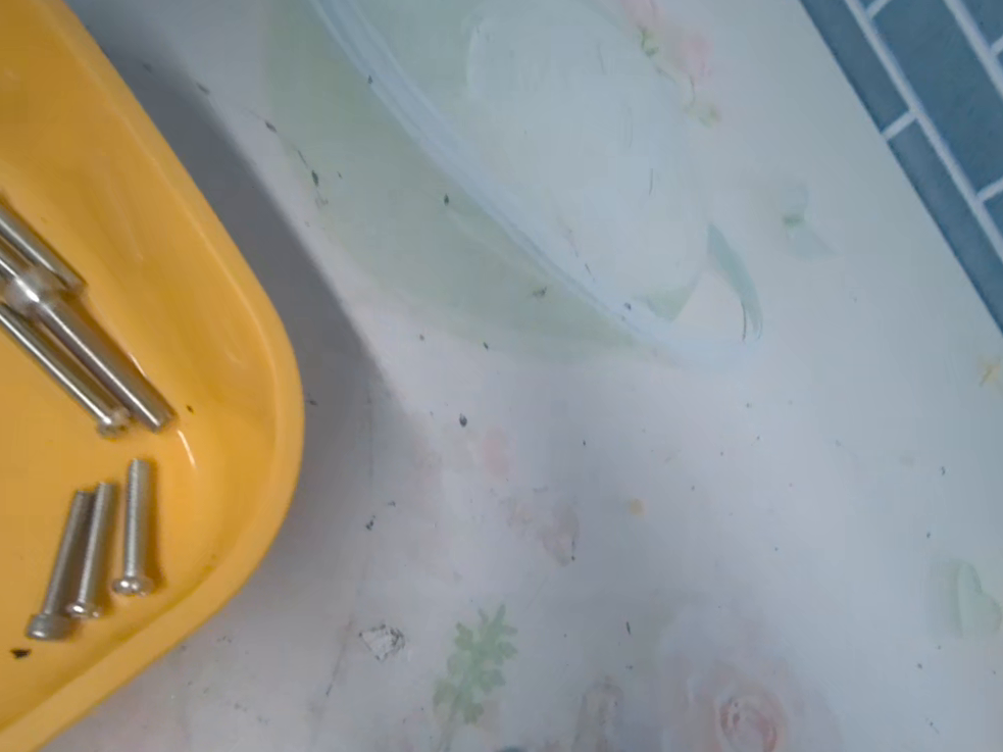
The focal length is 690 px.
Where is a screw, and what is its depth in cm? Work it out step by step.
Pixel: (142, 503)
Opposite edges: (134, 459), (134, 595)
Size in the image = 595 - 459 = 136 px
Actual size ≈ 3.5 cm
Distance = focal length × actual size / size in the image = 690 × 3.5 / 136 = 17.8 cm
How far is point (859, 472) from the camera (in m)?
0.331
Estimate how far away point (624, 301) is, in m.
0.294
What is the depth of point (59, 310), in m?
0.190
